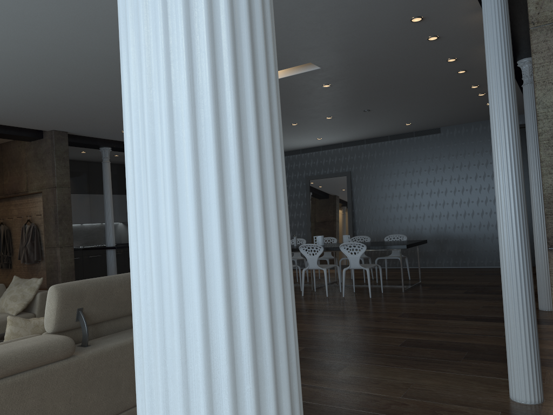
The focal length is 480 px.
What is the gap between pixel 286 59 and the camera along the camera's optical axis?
17.4ft

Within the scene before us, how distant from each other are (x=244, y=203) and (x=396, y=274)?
953 centimetres

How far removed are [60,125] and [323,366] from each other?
238 inches

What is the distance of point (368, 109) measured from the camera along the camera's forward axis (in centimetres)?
810

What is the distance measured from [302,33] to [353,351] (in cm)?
301

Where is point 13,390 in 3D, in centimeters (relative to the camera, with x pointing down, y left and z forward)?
(81, 117, 213)

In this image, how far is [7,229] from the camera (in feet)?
29.2

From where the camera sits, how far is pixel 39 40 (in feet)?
14.3

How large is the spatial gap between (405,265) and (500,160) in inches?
314

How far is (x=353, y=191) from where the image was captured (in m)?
11.3

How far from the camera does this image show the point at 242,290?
1.47 ft

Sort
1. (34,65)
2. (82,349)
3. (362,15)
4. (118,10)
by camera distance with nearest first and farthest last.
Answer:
(118,10) < (82,349) < (362,15) < (34,65)

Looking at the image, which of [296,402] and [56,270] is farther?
[56,270]

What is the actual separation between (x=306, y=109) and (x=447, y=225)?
14.4 feet

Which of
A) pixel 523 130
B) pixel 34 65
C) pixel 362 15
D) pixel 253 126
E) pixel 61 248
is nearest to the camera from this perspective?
pixel 253 126

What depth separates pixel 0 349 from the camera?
2.20 m

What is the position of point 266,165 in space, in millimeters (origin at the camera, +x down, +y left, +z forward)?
(-42, 10, 478)

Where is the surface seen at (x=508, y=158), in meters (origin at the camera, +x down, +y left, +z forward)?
(-0.30, -1.44, 2.97)

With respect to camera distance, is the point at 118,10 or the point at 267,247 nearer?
the point at 267,247

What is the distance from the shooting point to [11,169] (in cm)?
874

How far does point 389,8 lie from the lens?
4.18m

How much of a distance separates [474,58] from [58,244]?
22.6 ft

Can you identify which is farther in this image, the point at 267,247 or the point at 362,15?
the point at 362,15
